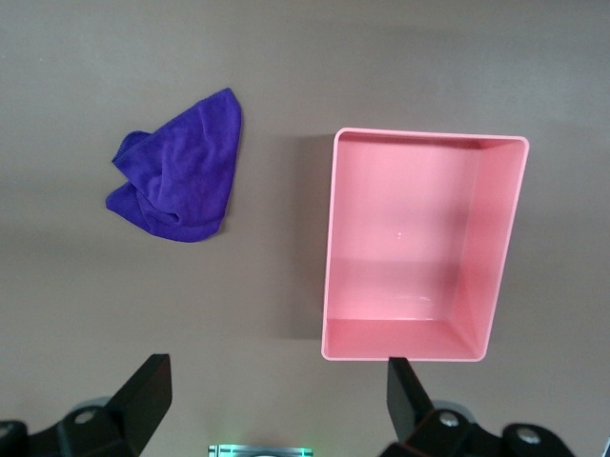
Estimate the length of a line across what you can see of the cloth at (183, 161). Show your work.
Real span ≈ 16.6 cm
Endpoints: (119, 151), (234, 170)
Span in the image = √((234 - 119)² + (170 - 151)²) = 117 px
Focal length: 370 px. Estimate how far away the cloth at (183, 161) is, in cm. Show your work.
Depth = focal length · real span / span in the image = 370 · 16.6 / 117 = 52.5 cm
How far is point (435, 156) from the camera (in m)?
0.54
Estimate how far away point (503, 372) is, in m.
0.66
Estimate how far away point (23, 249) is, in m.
0.56
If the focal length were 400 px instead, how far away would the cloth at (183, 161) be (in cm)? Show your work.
Depth = focal length · real span / span in the image = 400 · 16.6 / 117 = 56.8 cm
